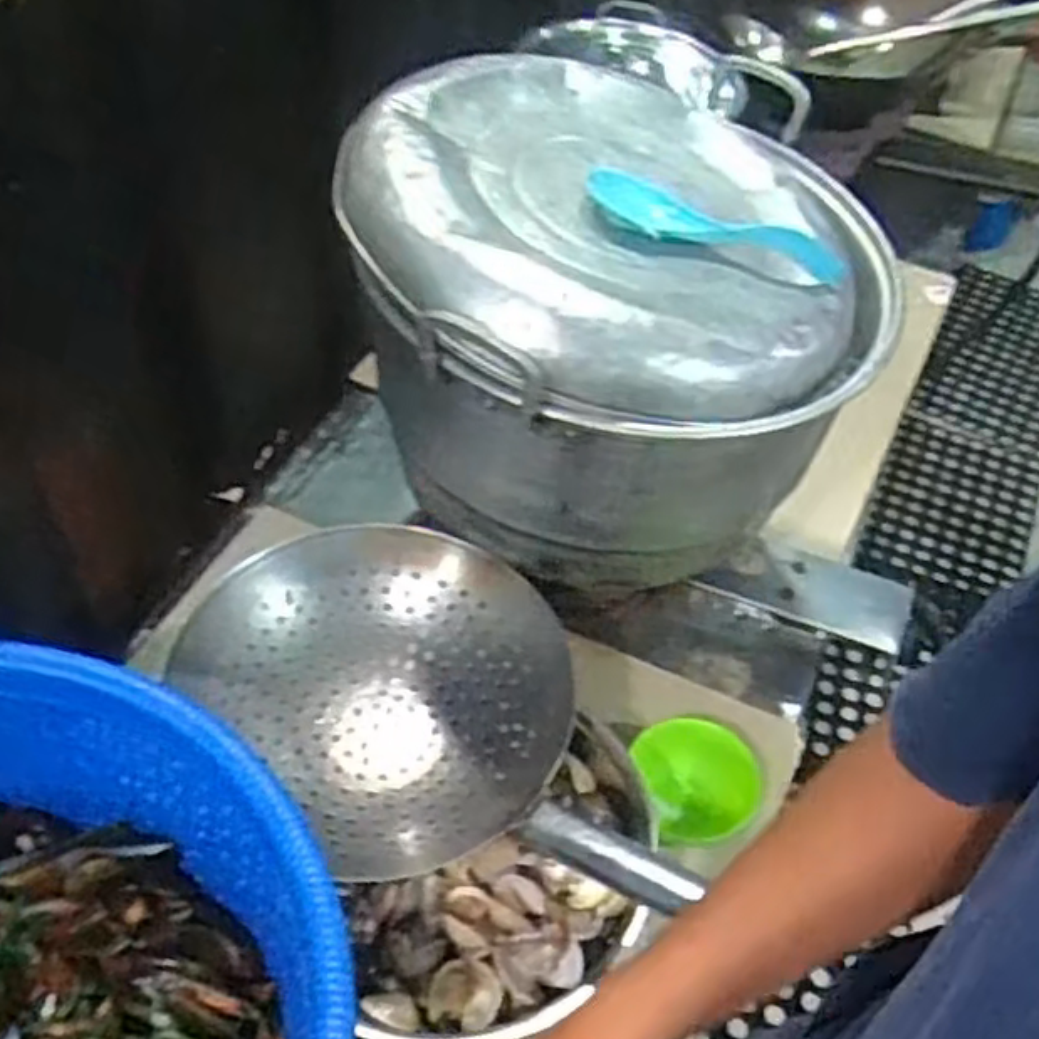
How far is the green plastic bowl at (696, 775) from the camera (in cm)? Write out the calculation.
Opposite edges: (635, 769), (763, 769)
Real span ≈ 11.2 cm
Span in the image = 763 - 635 = 128 px
Focal length ≈ 1070 px
Depth = focal length × real span / span in the image = 1070 × 11.2 / 128 = 93.6 cm
